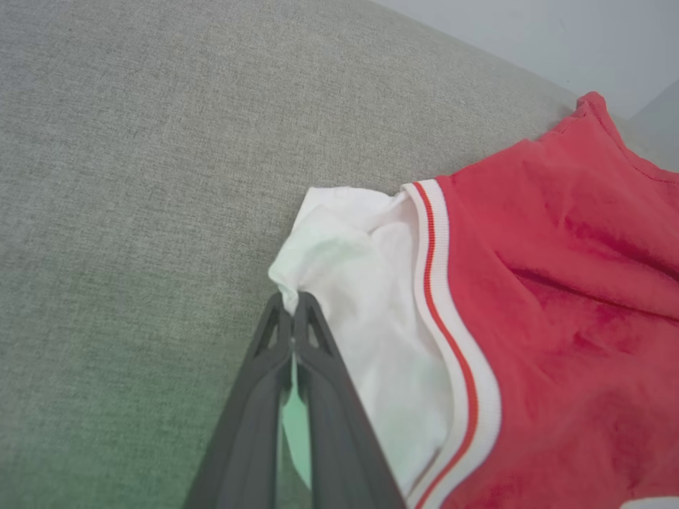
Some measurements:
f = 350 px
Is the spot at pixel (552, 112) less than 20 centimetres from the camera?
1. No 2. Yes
1
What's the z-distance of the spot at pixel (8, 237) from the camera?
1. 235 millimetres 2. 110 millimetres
2
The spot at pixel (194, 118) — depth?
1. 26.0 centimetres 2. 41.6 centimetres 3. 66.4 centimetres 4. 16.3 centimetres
4
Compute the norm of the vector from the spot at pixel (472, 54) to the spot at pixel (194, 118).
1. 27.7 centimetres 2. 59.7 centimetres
1
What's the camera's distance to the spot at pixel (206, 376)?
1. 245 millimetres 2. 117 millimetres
2
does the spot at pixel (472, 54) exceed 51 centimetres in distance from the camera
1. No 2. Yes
1
